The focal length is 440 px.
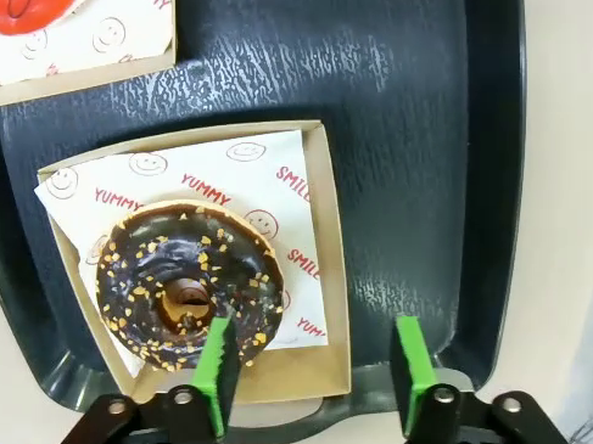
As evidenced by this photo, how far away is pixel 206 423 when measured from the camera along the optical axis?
90mm

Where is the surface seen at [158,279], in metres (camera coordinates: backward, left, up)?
(-0.190, 0.062, -0.026)

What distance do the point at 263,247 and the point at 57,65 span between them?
0.13 meters

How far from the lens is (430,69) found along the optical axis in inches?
7.62

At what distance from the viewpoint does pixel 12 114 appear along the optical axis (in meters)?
0.20

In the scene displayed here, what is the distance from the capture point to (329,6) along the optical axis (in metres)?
0.18

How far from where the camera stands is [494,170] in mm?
198

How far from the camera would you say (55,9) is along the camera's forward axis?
153mm

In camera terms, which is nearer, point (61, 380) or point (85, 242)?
point (85, 242)

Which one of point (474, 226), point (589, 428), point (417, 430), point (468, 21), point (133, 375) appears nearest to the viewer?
point (417, 430)

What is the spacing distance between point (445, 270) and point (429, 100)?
0.309 ft

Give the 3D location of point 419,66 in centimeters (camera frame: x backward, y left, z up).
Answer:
(-19.3, -5.8, 7.3)

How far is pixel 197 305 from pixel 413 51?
15.6 cm

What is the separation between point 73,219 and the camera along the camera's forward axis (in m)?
0.19

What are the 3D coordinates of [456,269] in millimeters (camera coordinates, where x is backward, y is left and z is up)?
(-235, -89, -27)

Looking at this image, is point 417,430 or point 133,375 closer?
point 417,430

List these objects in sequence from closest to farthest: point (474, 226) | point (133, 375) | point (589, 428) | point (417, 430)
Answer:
point (417, 430) → point (474, 226) → point (133, 375) → point (589, 428)

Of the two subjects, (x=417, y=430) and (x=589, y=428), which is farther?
(x=589, y=428)

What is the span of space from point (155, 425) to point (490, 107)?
188 millimetres

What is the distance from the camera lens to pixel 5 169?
0.694 feet

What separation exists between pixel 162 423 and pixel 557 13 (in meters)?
0.24

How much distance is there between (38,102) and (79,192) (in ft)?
0.20

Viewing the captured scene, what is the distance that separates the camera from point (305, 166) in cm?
19.9
